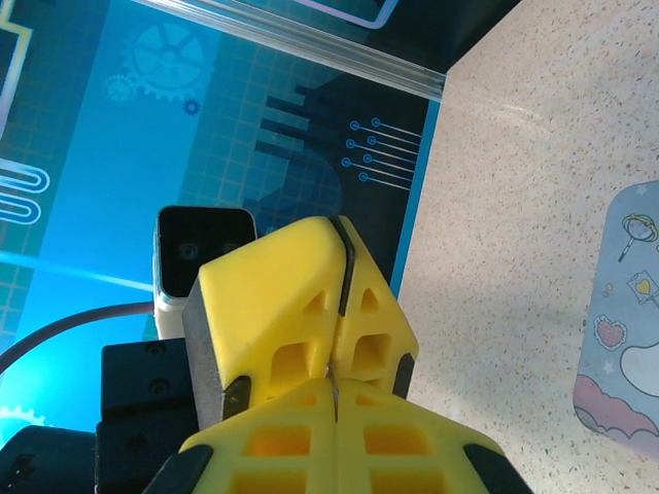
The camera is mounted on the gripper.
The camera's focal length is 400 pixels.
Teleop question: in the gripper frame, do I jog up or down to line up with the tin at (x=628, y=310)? down
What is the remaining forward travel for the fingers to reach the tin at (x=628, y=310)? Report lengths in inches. ~3.8 inches
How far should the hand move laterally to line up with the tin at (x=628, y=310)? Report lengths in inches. 5.7 inches right
